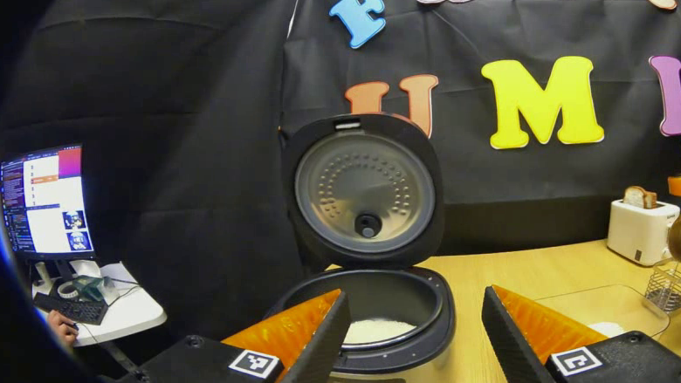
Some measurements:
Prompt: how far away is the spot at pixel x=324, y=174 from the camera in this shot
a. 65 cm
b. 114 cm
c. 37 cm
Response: c

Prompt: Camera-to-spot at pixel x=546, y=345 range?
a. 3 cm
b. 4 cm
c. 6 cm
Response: c

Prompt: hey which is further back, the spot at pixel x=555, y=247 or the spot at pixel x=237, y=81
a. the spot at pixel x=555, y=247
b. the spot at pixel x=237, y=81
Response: b

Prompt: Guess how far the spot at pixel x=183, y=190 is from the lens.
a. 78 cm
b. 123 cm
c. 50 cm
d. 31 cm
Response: a

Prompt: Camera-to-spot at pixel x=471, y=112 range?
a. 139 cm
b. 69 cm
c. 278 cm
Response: b

